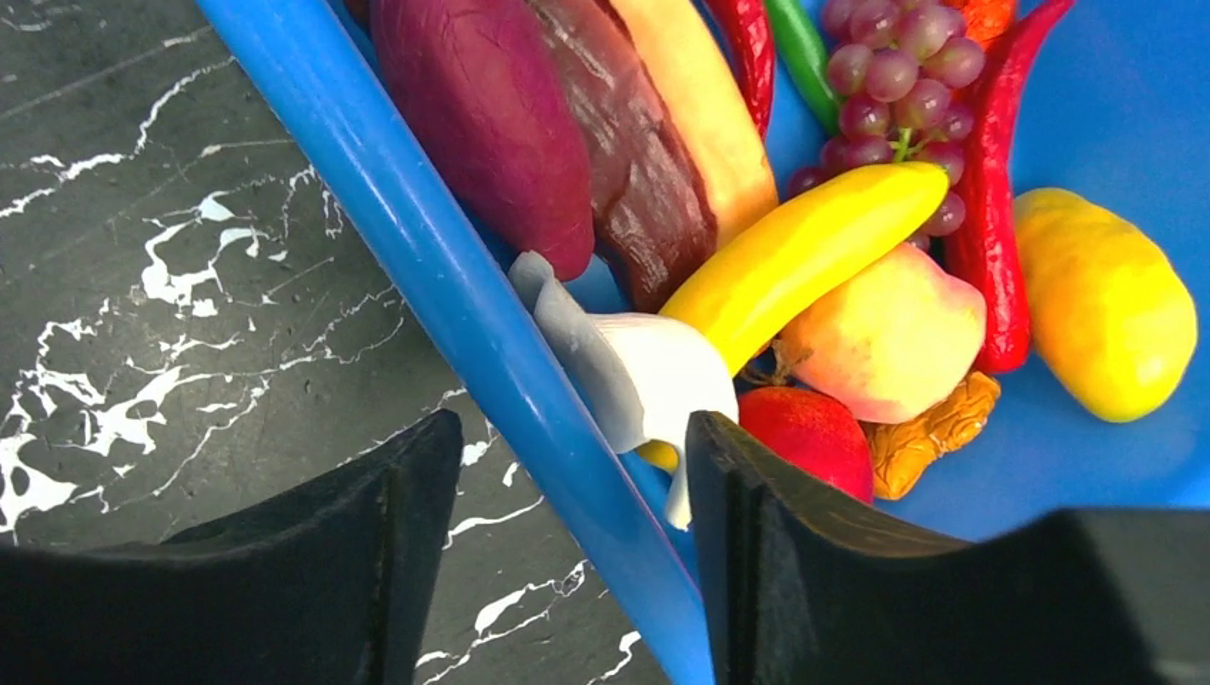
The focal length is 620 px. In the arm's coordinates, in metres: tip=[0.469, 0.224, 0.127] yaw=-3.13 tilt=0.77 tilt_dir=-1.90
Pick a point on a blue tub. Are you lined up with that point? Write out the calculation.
Blue tub: pixel (1110, 132)
Where the gripper would land if lowered vertically: (571, 420)
Gap right in the image ≈ 0.261 m
Gap up in the image ≈ 0.091 m
Image right, in the arm's axes = (cos(yaw), sin(yaw)) = (cos(-3.13), sin(-3.13)) = (-1.000, -0.012)
Image up, in the arm's axes = (-sin(yaw), cos(yaw)) = (0.012, -1.000)
Move = gap right × image right + gap up × image up = 0.261 × (-1.000, -0.012) + 0.091 × (0.012, -1.000) = (-0.260, -0.094) m
Target = tip + move = (0.469, 0.224) + (-0.260, -0.094) = (0.209, 0.130) m
Distance to move = √((-0.260)² + (-0.094)²) = 0.276 m
Lined up (within 0.02 m)? 0.276 ≥ 0.02, so no
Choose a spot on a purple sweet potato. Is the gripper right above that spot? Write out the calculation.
Purple sweet potato: pixel (464, 56)
Where the gripper would land if lowered vertically: (571, 420)
Gap right in the image ≈ -0.019 m
Gap up in the image ≈ 0.088 m
Image right, in the arm's axes = (cos(yaw), sin(yaw)) = (cos(-3.13), sin(-3.13)) = (-1.000, -0.012)
Image up, in the arm's axes = (-sin(yaw), cos(yaw)) = (0.012, -1.000)
Move = gap right × image right + gap up × image up = -0.019 × (-1.000, -0.012) + 0.088 × (0.012, -1.000) = (0.020, -0.088) m
Target = tip + move = (0.469, 0.224) + (0.020, -0.088) = (0.489, 0.136) m
Distance to move = √(0.020² + (-0.088)²) = 0.090 m
Lined up (within 0.02 m)? 0.090 ≥ 0.02, so no
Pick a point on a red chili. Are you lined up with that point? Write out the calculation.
Red chili: pixel (980, 246)
Where the gripper would land if lowered vertically: (571, 420)
Gap right in the image ≈ 0.184 m
Gap up in the image ≈ 0.042 m
Image right, in the arm's axes = (cos(yaw), sin(yaw)) = (cos(-3.13), sin(-3.13)) = (-1.000, -0.012)
Image up, in the arm's axes = (-sin(yaw), cos(yaw)) = (0.012, -1.000)
Move = gap right × image right + gap up × image up = 0.184 × (-1.000, -0.012) + 0.042 × (0.012, -1.000) = (-0.183, -0.044) m
Target = tip + move = (0.469, 0.224) + (-0.183, -0.044) = (0.286, 0.180) m
Distance to move = √((-0.183)² + (-0.044)²) = 0.188 m
Lined up (within 0.02 m)? 0.188 ≥ 0.02, so no
